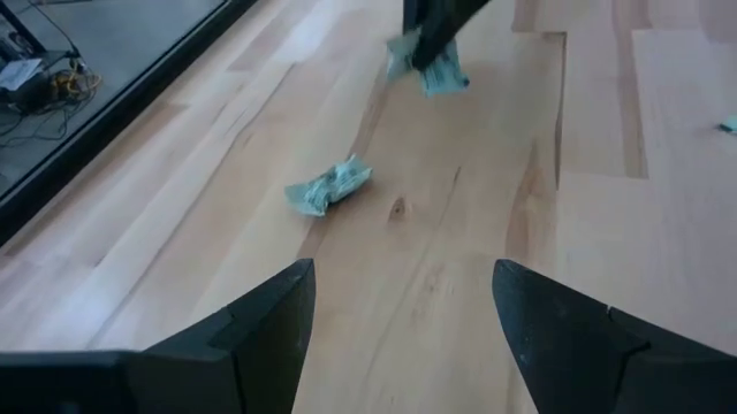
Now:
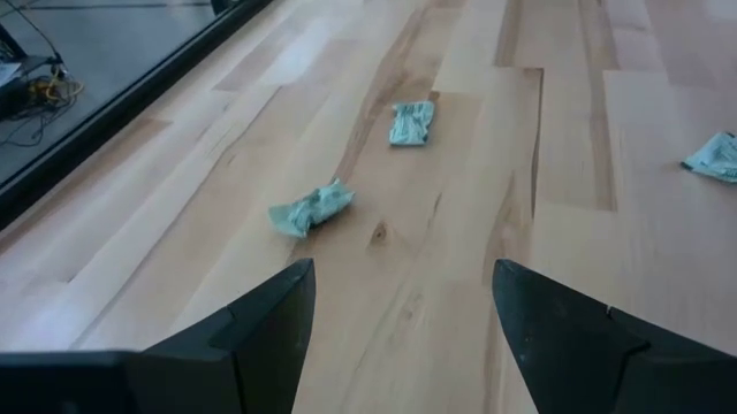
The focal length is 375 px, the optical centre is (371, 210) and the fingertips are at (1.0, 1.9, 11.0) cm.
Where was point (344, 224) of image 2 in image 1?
[362, 201]
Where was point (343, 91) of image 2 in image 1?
[357, 65]
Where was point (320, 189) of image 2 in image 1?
[337, 166]
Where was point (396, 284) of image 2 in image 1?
[417, 259]
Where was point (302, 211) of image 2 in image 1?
[319, 190]
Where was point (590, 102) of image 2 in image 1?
[617, 64]
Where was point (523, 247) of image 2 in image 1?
[548, 219]
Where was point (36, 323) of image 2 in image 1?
[66, 306]
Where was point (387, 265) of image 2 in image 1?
[406, 240]
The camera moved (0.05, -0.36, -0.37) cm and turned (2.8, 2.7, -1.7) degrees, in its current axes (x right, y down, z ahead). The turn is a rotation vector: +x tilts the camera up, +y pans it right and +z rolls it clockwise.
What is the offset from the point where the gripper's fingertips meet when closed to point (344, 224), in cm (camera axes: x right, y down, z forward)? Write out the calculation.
Same point in image 1: (362, 201)
Lens distortion: small
With the camera's turn undone = (362, 201) rotated by (-2.8, -2.7, 1.7) degrees = (344, 219)
Disparity in y = 219 - 224 = -5 px, too small to triangulate
Depth ≈ 22.9 cm
Right of the camera = (x - centre x) * depth / focal length = (344 - 371) * 22.9 / 375 = -1.6 cm
Down from the camera = (y - centre y) * depth / focal length = (224 - 210) * 22.9 / 375 = 0.9 cm
Offset = (right, down, depth) - fingertips = (-1.6, 0.9, 22.9) - (1.0, 1.9, 11.0) = (-2.6, -1.0, 11.9) cm
Is that point where the fingertips would close? no
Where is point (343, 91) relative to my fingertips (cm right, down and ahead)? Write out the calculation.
Same point in image 1: (357, 65)
Lens distortion: small
With the camera's turn undone = (357, 65) rotated by (-2.8, -2.7, 1.7) degrees = (344, 85)
Disparity in y = 85 - 91 = -6 px, too small to triangulate
Depth ≈ 33.2 cm
Right of the camera = (x - centre x) * depth / focal length = (343 - 371) * 33.2 / 375 = -2.5 cm
Down from the camera = (y - centre y) * depth / focal length = (91 - 210) * 33.2 / 375 = -10.5 cm
Offset = (right, down, depth) - fingertips = (-2.5, -10.5, 33.2) - (1.0, 1.9, 11.0) = (-3.5, -12.4, 22.2) cm
Is that point where the fingertips would close? no
